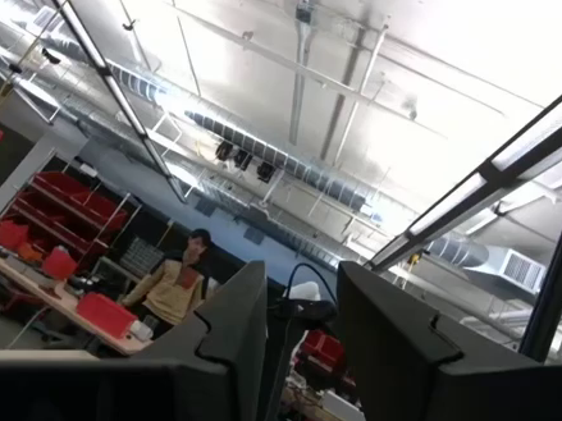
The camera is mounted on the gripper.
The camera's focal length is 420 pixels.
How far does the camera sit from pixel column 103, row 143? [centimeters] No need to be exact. Maybe 516 centimeters.
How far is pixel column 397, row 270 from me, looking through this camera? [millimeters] It's roughly 4610 millimeters from the lens.
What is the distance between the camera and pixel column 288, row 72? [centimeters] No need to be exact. Maybe 323 centimeters.
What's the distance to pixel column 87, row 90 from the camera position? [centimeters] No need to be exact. Close to 456 centimeters.
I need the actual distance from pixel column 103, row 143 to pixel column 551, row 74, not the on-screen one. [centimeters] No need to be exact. About 472 centimeters.
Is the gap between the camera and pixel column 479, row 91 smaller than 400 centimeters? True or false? true
